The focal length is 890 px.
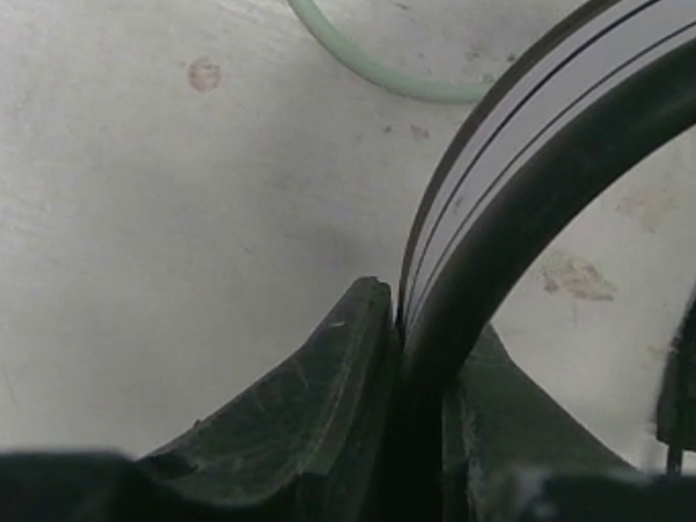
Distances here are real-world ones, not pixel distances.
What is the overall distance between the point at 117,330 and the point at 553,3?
120mm

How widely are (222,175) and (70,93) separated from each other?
0.034 metres

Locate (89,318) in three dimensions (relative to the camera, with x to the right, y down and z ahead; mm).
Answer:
(-53, 12, 193)

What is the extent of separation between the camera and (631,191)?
213 millimetres

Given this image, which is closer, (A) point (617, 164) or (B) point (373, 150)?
(A) point (617, 164)

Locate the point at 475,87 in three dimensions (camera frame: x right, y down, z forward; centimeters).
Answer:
(2.9, -3.9, 19.6)

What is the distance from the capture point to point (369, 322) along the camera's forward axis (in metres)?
0.120

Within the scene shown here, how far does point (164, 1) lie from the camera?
17.8cm

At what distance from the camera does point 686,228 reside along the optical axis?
8.65 inches

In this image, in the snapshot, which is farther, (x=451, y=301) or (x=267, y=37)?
(x=267, y=37)

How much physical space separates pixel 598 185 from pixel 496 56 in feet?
0.372

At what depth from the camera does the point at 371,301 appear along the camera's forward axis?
13.0cm

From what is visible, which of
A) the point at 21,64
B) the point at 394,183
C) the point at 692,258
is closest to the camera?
the point at 21,64

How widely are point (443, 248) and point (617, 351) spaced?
13.6cm

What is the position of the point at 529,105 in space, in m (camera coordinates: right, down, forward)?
(0.022, -0.019, 0.106)

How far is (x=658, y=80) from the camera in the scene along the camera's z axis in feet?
0.282

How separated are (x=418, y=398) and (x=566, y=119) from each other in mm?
35

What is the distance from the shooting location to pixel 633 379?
0.229 m

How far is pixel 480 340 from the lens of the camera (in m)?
0.110

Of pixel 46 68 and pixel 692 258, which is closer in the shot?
pixel 46 68

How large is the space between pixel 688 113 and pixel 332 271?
0.124 m

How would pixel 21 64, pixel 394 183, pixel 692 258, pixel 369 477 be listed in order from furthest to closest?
1. pixel 692 258
2. pixel 394 183
3. pixel 21 64
4. pixel 369 477

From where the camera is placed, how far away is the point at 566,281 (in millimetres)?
216
